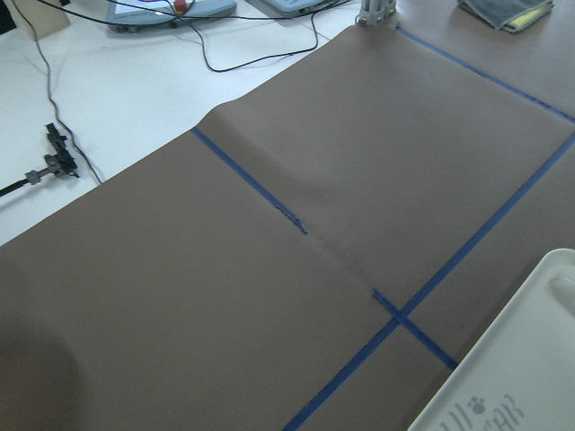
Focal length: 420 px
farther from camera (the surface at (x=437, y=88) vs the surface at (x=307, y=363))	surface at (x=437, y=88)
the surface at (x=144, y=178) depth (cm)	56.8
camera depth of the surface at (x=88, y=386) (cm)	42.3
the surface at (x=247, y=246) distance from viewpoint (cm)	50.4
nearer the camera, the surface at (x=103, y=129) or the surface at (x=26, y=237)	surface at (x=26, y=237)
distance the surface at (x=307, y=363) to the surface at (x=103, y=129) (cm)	46.0
